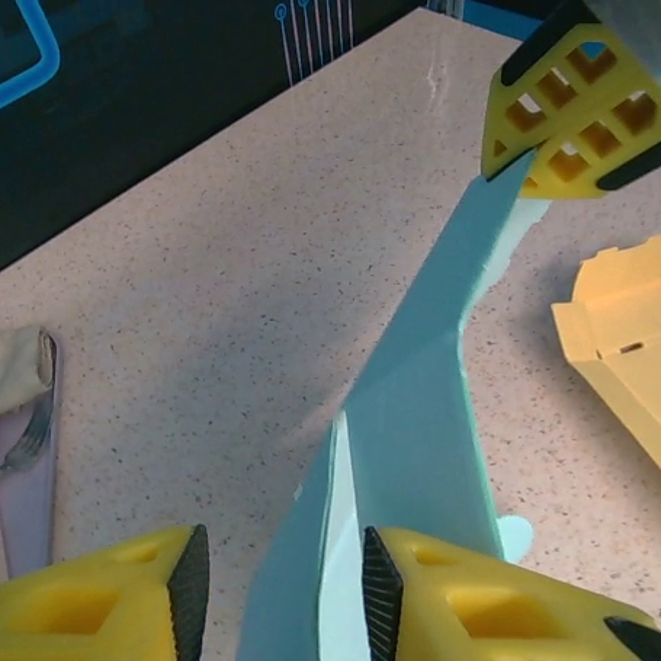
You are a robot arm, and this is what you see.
* **left/right shift for the fork (mm; use signs: + is right):** -210
* **the fork along-axis offset from fingertips (mm):** 292
